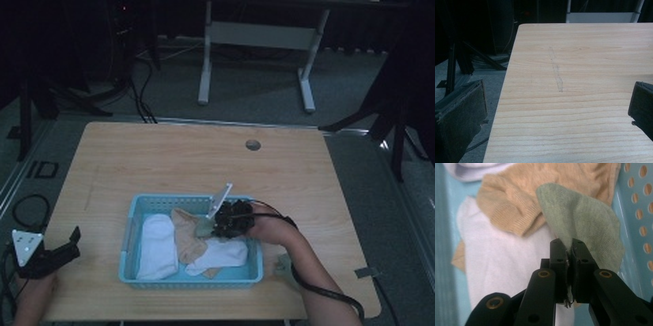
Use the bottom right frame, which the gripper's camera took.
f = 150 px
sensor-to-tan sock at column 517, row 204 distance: 12.8 cm.
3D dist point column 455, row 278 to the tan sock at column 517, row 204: 9.1 cm.
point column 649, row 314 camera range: 4.7 cm.
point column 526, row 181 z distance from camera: 14.0 cm.
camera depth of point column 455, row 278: 14.2 cm.
